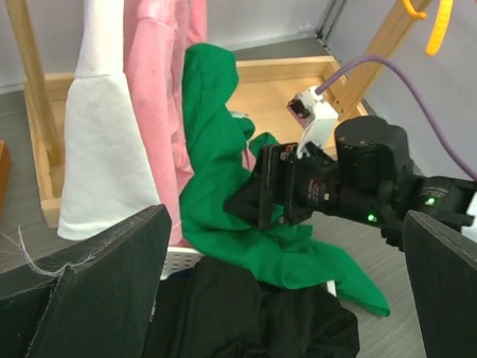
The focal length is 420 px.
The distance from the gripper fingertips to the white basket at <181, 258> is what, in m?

0.40 m in a straight line.

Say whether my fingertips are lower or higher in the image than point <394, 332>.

The fingertips are higher in the image.

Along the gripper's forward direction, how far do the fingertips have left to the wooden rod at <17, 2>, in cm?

Around 27 cm forward.

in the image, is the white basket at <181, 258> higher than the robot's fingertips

No.

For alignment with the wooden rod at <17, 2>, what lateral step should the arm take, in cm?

Maybe 25 cm to the left.

